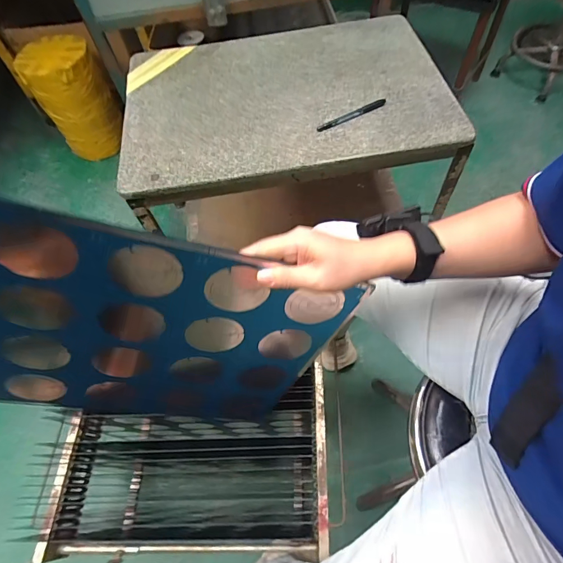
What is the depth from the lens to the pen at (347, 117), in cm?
67.8
